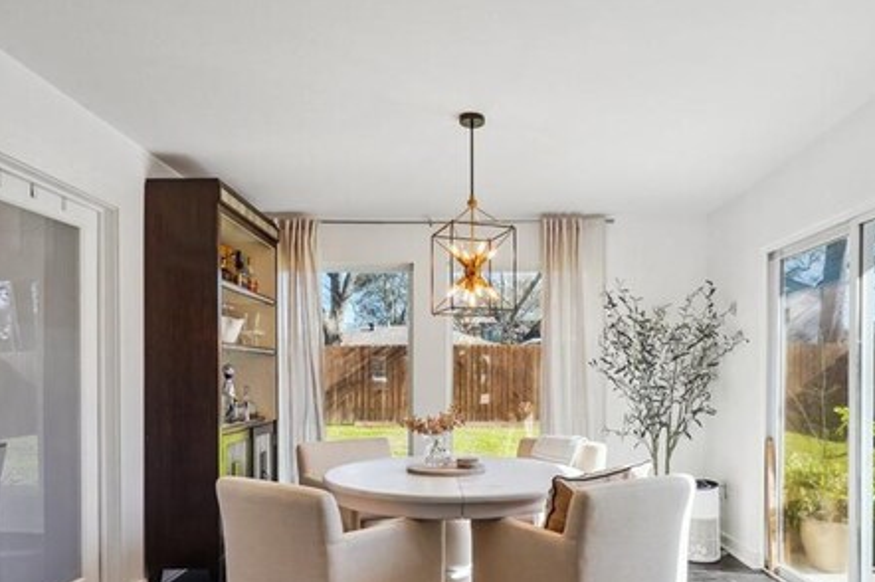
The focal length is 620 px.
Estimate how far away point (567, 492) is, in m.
2.260
